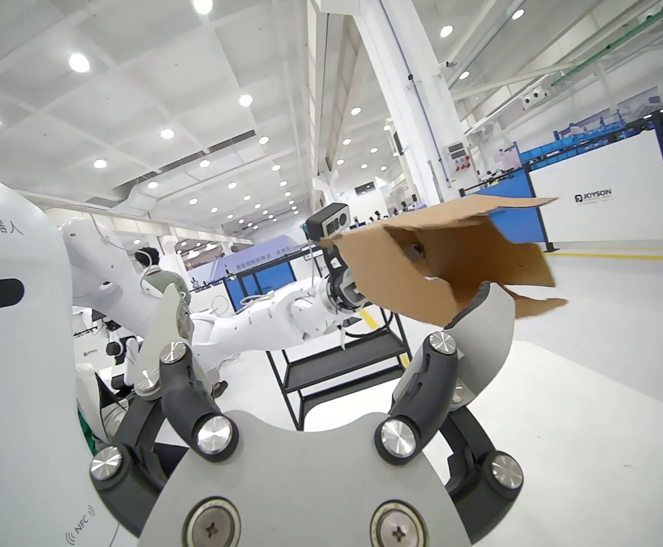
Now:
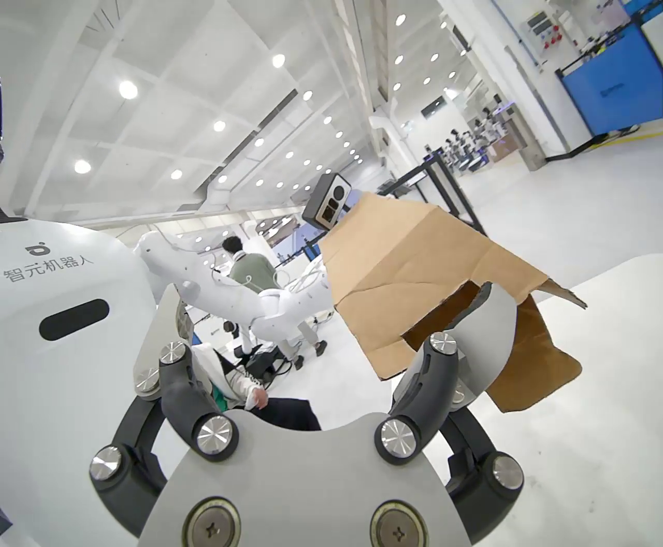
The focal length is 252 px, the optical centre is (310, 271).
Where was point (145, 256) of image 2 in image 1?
[68, 240]
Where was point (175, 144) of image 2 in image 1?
[106, 133]
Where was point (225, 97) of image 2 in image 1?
[181, 109]
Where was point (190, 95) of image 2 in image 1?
[143, 94]
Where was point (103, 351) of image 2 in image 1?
[4, 344]
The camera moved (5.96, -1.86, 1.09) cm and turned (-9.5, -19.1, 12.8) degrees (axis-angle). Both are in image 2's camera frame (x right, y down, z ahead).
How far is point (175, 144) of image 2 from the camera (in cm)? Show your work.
Match in image 1: (106, 133)
Lens distortion: small
Corrected for the turn = (106, 133) rotated by (9.5, 19.1, -12.8) degrees = (183, 145)
Shift in x = 183 - 175 = 8 px, too small to triangulate
Depth by eye: about 405.7 cm
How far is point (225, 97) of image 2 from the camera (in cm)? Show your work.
Match in image 1: (181, 109)
Lens distortion: too large to triangulate
Depth by eye: about 384.9 cm
